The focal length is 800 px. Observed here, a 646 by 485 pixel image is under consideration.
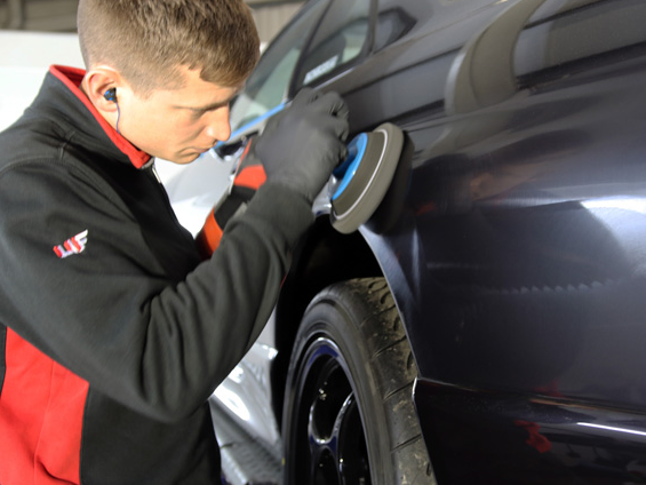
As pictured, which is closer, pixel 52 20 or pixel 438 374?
pixel 438 374

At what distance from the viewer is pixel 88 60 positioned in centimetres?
117

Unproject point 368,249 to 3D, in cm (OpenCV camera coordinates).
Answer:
(9, 2, 163)

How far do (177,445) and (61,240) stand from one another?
0.45 m

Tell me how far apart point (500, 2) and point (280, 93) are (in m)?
1.38

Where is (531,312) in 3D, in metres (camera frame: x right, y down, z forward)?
(0.25, 0.08, 0.95)

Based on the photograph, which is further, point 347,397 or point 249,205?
point 347,397

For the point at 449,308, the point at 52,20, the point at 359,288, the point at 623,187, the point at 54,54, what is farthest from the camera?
the point at 52,20

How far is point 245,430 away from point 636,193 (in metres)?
1.84

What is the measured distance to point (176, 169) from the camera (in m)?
3.64

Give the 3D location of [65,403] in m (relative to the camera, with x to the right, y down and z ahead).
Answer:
(-0.37, 0.23, 1.16)

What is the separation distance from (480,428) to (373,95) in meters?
0.64

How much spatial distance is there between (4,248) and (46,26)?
10.1 metres

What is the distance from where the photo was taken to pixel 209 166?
260cm

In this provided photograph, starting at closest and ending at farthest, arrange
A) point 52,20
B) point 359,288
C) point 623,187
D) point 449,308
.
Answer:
1. point 623,187
2. point 449,308
3. point 359,288
4. point 52,20

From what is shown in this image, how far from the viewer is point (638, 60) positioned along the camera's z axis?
33.2 inches

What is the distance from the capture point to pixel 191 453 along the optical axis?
1.32 meters

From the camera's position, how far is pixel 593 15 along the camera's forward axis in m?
0.92

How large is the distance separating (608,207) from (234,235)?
0.48 meters

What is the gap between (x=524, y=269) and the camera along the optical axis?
37.5 inches

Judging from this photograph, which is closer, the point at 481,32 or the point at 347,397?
the point at 481,32

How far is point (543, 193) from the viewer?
93 centimetres

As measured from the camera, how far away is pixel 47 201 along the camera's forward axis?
1.01 m
